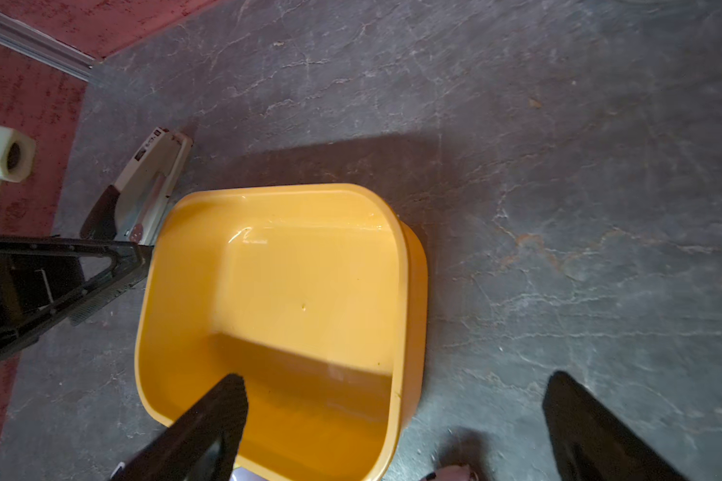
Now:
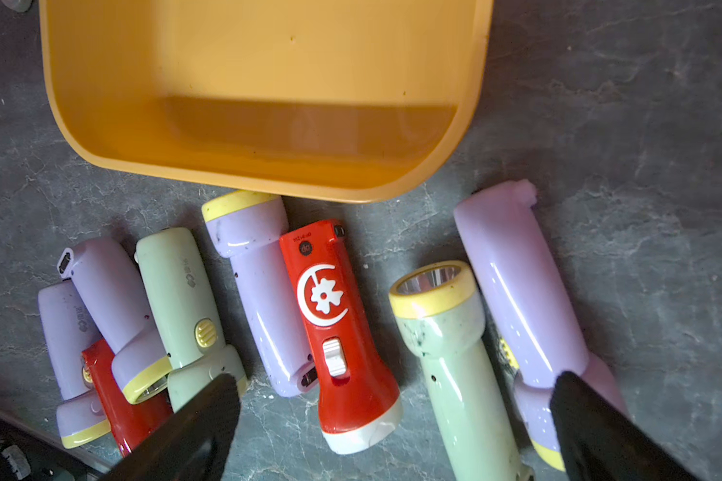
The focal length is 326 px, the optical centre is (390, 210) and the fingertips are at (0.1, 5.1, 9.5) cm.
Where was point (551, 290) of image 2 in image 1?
out of view
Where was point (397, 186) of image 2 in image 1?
out of view
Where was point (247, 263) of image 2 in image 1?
out of view
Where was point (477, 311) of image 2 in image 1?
out of view
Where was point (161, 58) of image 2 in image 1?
[217, 304]
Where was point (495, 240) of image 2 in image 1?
out of view
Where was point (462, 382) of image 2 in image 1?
out of view
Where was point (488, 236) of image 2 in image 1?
out of view
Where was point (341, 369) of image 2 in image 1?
out of view
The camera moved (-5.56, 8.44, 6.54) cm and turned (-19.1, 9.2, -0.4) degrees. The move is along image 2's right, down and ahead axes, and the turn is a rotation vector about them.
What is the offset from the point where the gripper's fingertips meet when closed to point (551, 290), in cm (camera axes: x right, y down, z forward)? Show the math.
Match in image 1: out of view, so can't triangulate
Depth by eye: about 14.8 cm
Right of the camera: about 7.3 cm
Down from the camera: about 3.4 cm
Offset = (right, down, depth) - fingertips = (7.3, 3.4, 14.8) - (0.1, 5.1, 9.5) = (7.2, -1.7, 5.3) cm
Would the fingertips close on that exact spot? no
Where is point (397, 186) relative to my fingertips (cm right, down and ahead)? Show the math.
Match in image 1: out of view, so can't triangulate
Depth by eye: about 12.9 cm
Right of the camera = (x - centre x) * depth / focal length = (397 - 390) * 12.9 / 326 = 0.3 cm
Down from the camera = (y - centre y) * depth / focal length = (186 - 210) * 12.9 / 326 = -0.9 cm
Offset = (right, down, depth) - fingertips = (0.3, -0.9, 12.9) - (0.1, 5.1, 9.5) = (0.2, -6.0, 3.4) cm
Would the fingertips close on that exact spot? no
